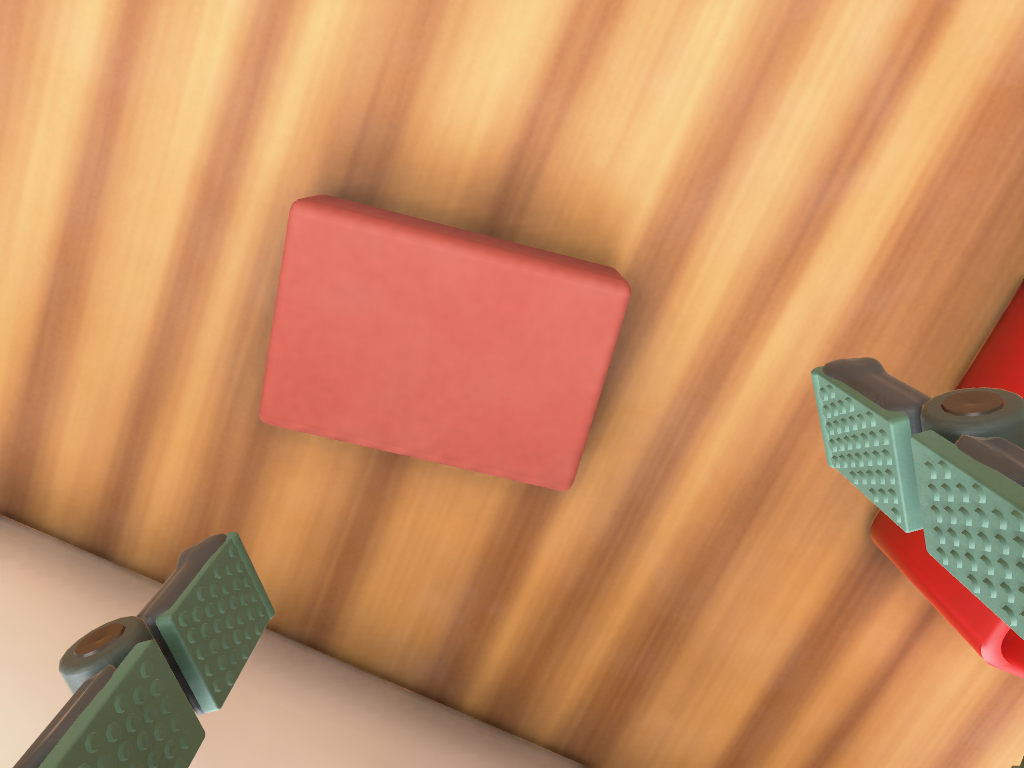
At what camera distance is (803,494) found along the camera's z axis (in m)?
0.336

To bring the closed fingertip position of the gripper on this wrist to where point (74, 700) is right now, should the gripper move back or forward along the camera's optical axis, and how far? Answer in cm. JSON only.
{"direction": "back", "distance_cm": 4.5}

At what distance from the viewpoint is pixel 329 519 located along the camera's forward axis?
34.0 cm

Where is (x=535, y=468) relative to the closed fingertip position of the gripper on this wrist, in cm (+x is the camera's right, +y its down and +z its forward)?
(0.6, 0.7, 11.8)

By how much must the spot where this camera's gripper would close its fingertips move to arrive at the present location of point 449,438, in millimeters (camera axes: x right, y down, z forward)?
(-28, -5, 114)

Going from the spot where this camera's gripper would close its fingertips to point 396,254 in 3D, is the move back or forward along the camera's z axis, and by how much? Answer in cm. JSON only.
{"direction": "forward", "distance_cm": 9.2}

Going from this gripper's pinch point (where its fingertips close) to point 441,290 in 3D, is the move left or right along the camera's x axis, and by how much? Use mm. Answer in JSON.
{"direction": "left", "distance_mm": 30}

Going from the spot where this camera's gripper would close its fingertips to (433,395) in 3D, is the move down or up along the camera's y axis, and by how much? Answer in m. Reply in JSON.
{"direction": "up", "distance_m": 0.022}

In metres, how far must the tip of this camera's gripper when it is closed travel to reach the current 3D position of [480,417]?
0.113

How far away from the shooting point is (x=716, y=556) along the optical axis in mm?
346

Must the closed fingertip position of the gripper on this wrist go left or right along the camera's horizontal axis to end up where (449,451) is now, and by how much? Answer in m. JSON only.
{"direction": "left", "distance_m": 0.029}

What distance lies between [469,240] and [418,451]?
85 mm

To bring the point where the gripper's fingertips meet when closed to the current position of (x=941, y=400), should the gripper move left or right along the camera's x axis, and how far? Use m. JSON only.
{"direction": "right", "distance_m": 0.073}

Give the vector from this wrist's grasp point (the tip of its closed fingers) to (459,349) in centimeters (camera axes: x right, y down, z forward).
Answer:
(-2.4, -4.0, 10.3)

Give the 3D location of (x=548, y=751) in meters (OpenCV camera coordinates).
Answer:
(0.019, 0.193, 0.376)

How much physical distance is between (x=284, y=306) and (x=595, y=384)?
12.1cm

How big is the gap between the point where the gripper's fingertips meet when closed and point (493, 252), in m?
0.120

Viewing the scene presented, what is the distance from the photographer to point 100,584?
326 millimetres

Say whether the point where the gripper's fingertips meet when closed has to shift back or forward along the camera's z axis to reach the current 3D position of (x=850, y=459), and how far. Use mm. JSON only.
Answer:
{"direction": "back", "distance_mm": 19}

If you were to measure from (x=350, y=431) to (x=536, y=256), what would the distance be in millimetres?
100
